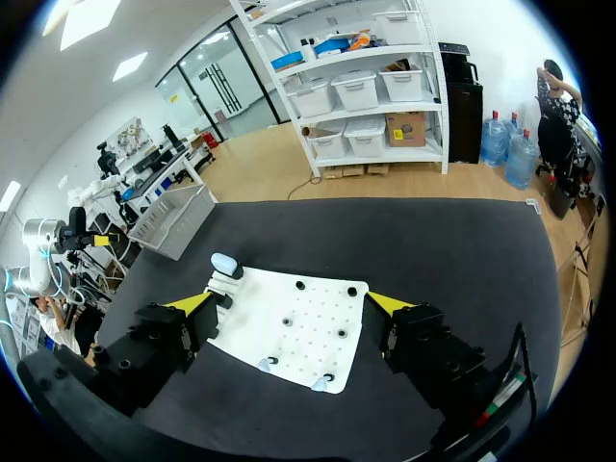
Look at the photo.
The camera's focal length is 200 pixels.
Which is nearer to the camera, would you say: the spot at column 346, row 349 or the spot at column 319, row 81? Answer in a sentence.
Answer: Of the spot at column 346, row 349 and the spot at column 319, row 81, the one in front from the camera's view is the spot at column 346, row 349.
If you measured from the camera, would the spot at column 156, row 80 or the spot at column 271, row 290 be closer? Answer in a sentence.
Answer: Of the two, the spot at column 156, row 80 and the spot at column 271, row 290, the one nearest the camera is the spot at column 271, row 290.
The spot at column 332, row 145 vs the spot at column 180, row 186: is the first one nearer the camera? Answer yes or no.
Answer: yes
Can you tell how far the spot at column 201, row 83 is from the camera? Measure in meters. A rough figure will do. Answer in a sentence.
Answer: The image puts the spot at column 201, row 83 at a depth of 3.0 metres.
